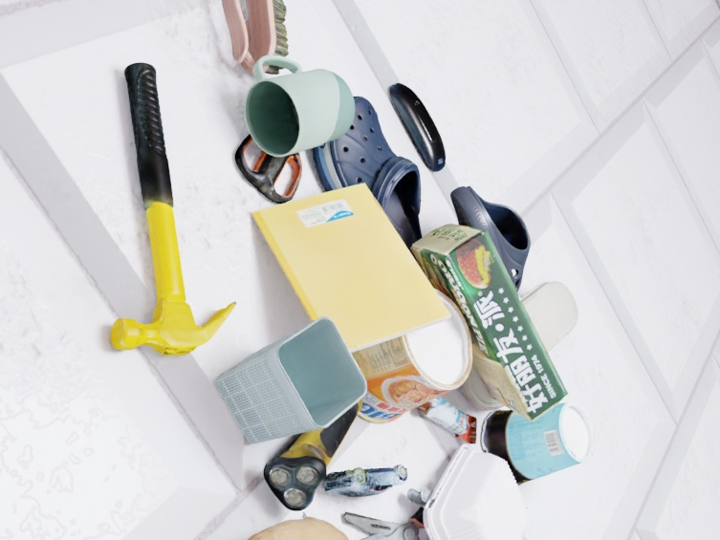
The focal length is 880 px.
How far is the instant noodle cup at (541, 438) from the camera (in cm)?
116.0
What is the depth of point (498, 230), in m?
1.10
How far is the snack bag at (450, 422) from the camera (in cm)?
110.6
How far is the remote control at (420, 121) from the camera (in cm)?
123.9
